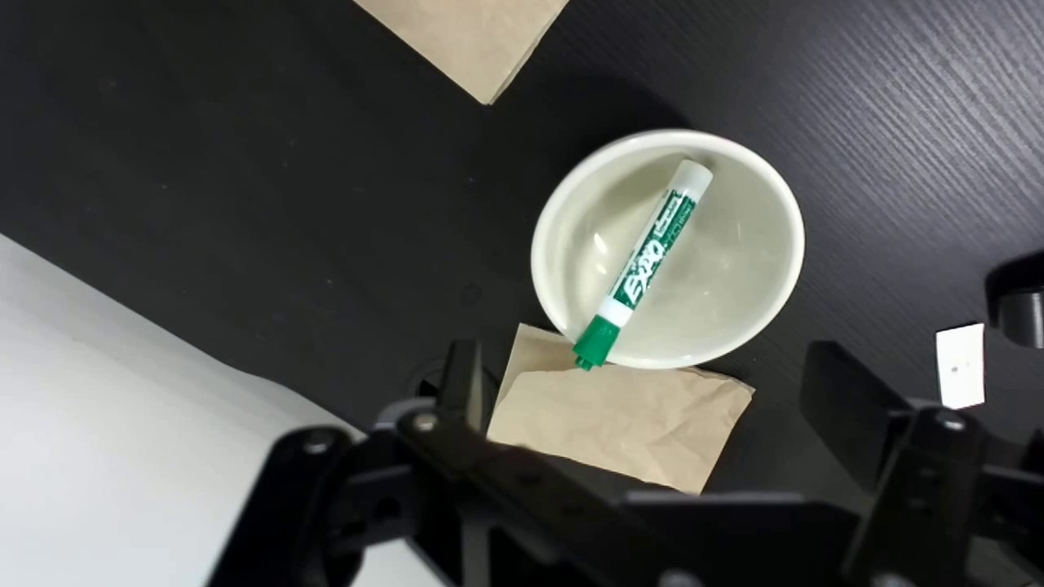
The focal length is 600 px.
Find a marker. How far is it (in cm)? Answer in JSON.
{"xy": [690, 180], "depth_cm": 29.5}
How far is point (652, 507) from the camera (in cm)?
9.2
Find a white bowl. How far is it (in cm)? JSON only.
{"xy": [727, 275], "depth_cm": 33.1}
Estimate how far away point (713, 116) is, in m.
0.311
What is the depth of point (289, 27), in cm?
29.8
